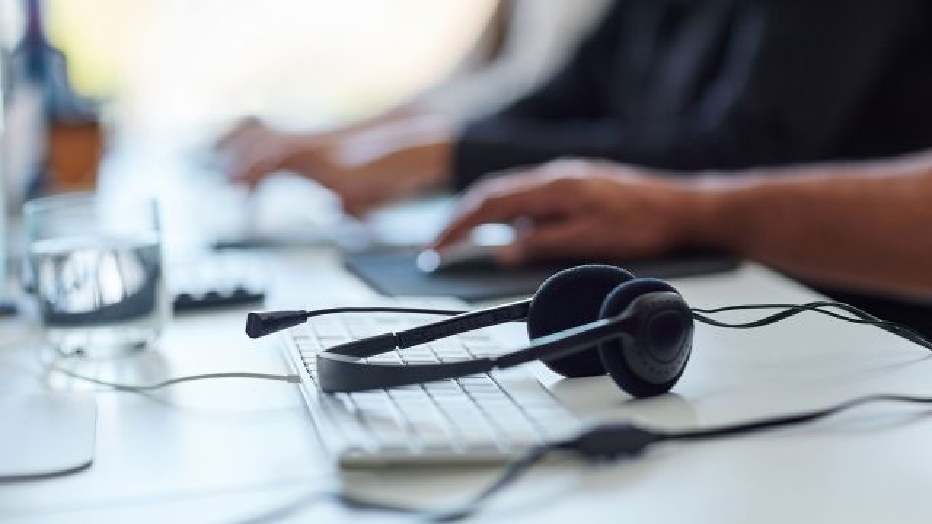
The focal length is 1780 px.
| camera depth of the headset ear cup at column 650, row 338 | 81.4 centimetres |
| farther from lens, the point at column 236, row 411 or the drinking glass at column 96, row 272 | the drinking glass at column 96, row 272 |
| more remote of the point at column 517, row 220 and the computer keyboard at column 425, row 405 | the point at column 517, row 220 |
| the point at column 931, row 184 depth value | 126.1 centimetres |
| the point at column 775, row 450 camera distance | 76.9 centimetres |
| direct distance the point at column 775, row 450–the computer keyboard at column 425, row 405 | 15.6 centimetres |
